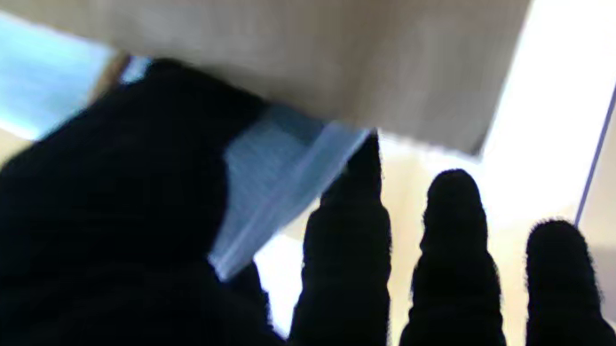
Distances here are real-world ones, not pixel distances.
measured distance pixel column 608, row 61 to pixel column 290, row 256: 0.349 metres.
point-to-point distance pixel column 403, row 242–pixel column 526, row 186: 0.130 metres.
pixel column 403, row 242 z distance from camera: 0.462 metres.
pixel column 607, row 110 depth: 0.445 metres.
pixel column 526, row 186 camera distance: 0.462 metres.
